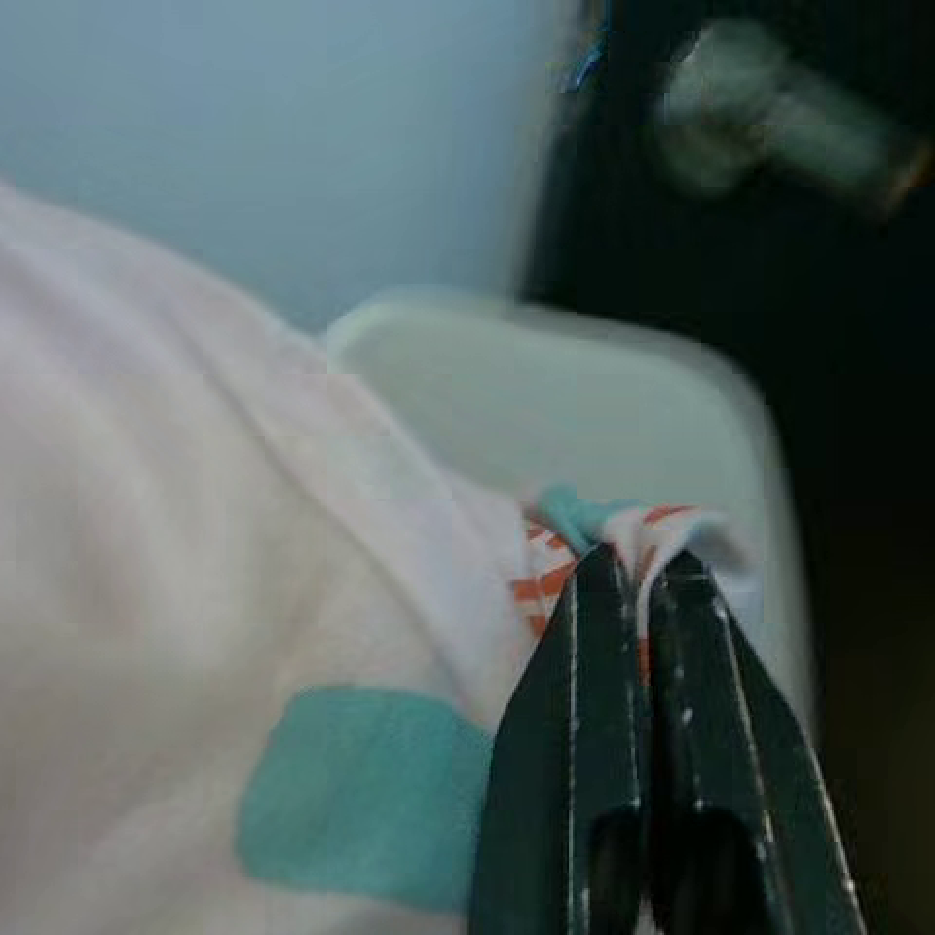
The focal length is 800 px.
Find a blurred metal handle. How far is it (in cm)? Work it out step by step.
Position in the image: (780, 108)
Edges: (667, 69), (886, 219)
Size in the image = sqrt((886 - 667)^2 + (219 - 69)^2) = 265 px
True size: about 14.6 cm
Depth = focal length * true size / size in the image = 800 * 14.6 / 265 = 44.1 cm
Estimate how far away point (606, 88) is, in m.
0.400
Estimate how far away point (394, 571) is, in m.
0.100
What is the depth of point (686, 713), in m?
0.073
